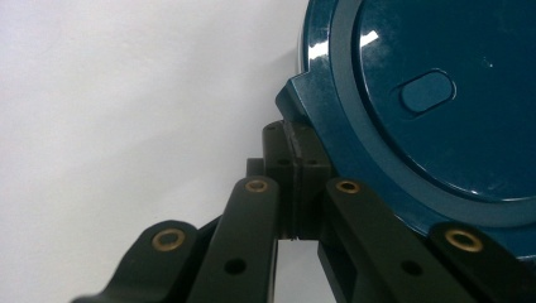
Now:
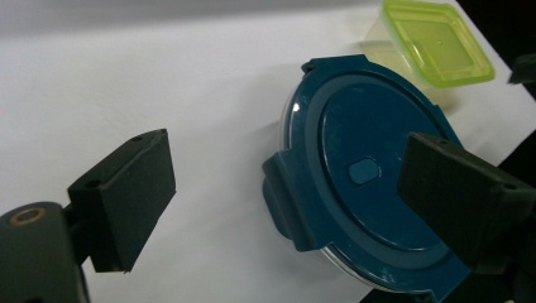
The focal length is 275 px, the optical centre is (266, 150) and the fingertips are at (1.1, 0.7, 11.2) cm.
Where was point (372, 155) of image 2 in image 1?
[441, 66]
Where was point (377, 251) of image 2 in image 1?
[445, 205]
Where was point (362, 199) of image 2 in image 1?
[424, 132]
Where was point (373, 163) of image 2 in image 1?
[444, 78]
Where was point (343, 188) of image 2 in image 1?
[392, 121]
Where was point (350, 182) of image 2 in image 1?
[405, 110]
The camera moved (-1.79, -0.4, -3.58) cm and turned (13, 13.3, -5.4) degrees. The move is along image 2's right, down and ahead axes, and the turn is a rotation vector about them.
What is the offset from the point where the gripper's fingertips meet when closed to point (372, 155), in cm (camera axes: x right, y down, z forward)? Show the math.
Match in image 1: (441, 66)
Lens distortion: small, but the shift is too small to rely on once the turn is undone
Depth: about 15.7 cm
Right of the camera = (x - centre x) * depth / focal length = (372 - 266) * 15.7 / 275 = 6.1 cm
Down from the camera = (y - centre y) * depth / focal length = (155 - 150) * 15.7 / 275 = 0.3 cm
Offset = (right, down, depth) - fingertips = (6.1, 0.3, 15.7) - (1.1, 0.7, 11.2) = (5.0, -0.4, 4.5) cm
Is that point where the fingertips would close? no
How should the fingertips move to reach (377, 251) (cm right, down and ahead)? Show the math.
Match in image 1: (445, 205)
Lens distortion: small
Corrected for the turn = (445, 205) rotated by (-13, -13.3, 5.4) degrees = (366, 277)
Shift in y = 277 - 251 = 26 px
Pixels from centre = 277 - 150 = 127 px
Depth = (focal length * move down - pixels from centre * move ahead) / shift = (275 * (-0.4) - 127 * (-3.58)) / 26 = (-110 - (-454.66)) / 26 = 344.66 / 26 = 13.3 cm
Right of the camera = (x - centre x) * depth / focal length = (377 - 266) * 13.3 / 275 = 5.4 cm
Down from the camera = (y - centre y) * depth / focal length = (251 - 150) * 13.3 / 275 = 4.9 cm
Offset = (right, down, depth) - fingertips = (5.4, 4.9, 13.3) - (1.1, 0.7, 11.2) = (4.3, 4.2, 2.1) cm
Is that point where the fingertips would close? no
